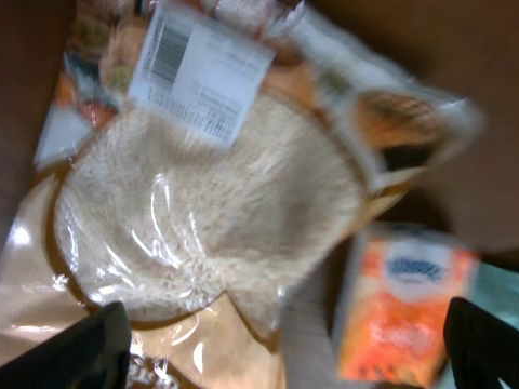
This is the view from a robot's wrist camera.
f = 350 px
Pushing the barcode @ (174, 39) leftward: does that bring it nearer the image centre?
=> no
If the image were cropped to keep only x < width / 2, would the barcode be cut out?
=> no
